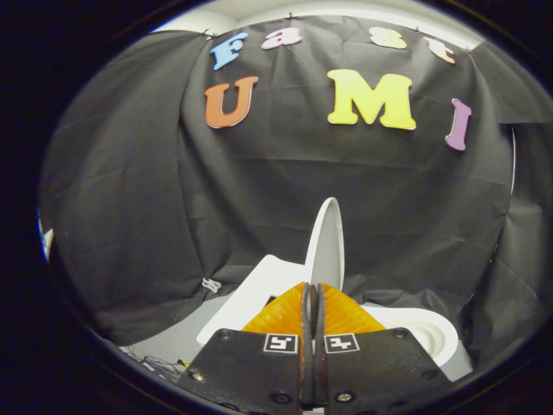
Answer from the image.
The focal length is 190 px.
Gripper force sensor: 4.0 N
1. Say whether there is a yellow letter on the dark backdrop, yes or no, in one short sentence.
Yes, there is a yellow letter on the dark backdrop.
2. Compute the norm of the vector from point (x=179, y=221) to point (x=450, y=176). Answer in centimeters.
156.9
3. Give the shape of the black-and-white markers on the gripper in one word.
Square
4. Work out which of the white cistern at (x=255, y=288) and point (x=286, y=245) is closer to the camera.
white cistern at (x=255, y=288)
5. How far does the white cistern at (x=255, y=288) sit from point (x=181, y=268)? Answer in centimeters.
99.0
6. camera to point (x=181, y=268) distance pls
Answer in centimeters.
110.8
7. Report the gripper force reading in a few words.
4.0 N
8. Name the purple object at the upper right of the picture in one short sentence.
It is a purple letter I fixed to the dark cloth.
